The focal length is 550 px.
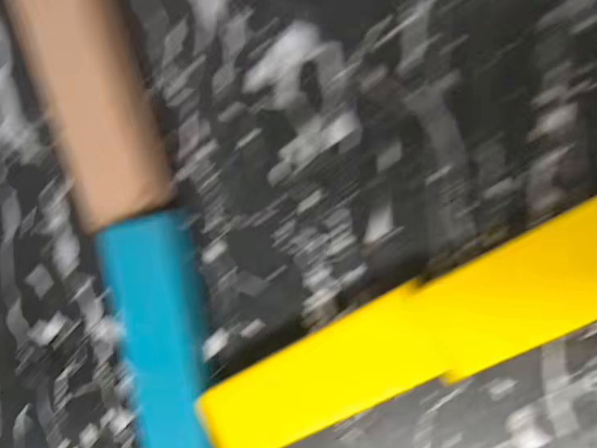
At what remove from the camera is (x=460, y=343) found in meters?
0.161

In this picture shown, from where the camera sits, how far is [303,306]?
19.9 centimetres

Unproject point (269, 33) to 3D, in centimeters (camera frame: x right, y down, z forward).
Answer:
(-0.9, -5.8, 20.1)

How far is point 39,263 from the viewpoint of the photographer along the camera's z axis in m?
0.244

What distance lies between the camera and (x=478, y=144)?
17.5cm

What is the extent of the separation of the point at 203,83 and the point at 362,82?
0.059m

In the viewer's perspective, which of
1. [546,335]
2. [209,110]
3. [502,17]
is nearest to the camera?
[546,335]

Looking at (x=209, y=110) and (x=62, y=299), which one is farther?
(x=62, y=299)

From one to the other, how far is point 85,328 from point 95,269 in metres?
0.025

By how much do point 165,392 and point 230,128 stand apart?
9.4 centimetres

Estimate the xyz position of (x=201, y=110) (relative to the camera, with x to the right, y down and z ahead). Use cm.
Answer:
(-3.5, -3.6, 21.2)

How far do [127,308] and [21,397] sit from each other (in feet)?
0.287

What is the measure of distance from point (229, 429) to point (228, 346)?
0.031 metres

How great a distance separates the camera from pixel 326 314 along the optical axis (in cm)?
19.5

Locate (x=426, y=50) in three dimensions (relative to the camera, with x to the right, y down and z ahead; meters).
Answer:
(0.041, -0.049, 0.181)

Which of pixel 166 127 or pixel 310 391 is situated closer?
pixel 310 391

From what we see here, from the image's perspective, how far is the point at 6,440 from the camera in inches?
10.09

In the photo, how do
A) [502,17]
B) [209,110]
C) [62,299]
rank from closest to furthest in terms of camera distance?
[502,17] < [209,110] < [62,299]

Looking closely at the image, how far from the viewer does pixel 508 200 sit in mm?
172

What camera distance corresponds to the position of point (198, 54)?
212 mm

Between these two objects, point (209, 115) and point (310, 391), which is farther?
point (209, 115)

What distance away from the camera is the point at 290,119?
0.653 ft

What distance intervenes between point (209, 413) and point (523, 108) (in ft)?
0.467
